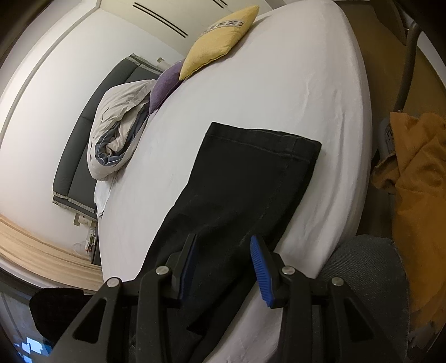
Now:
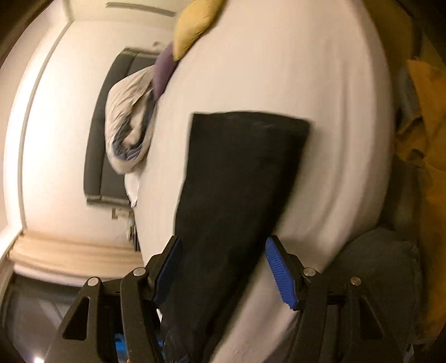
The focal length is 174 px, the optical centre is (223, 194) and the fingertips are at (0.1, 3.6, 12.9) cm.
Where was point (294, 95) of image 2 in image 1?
[308, 125]
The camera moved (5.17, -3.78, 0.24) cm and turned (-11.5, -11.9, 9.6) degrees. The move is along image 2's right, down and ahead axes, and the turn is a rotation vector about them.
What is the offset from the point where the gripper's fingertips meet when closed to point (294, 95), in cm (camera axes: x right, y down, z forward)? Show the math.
Match in image 1: (308, 125)
Lens distortion: large, but it mostly cancels out here
Without the rotation = (308, 125) rotated by (11.5, 11.9, -9.6) degrees = (354, 45)
Shift in x = 354 - 294 = 60 px
Pixels from centre = 354 - 223 = 131 px
Depth = (focal length * move right - pixels from centre * move ahead) / shift = (174 * 5.17 - 131 * 0.24) / 60 = (899.58 - 31.44) / 60 = 868.14 / 60 = 14.5 cm
Right of the camera ~ 7.2 cm
Down from the camera ~ -10.0 cm
From the fingertips = (right, down, depth) - fingertips = (7.2, -10.0, 14.5) - (0.1, 3.6, 12.9) = (7.1, -13.6, 1.6) cm
Between the fingers? no
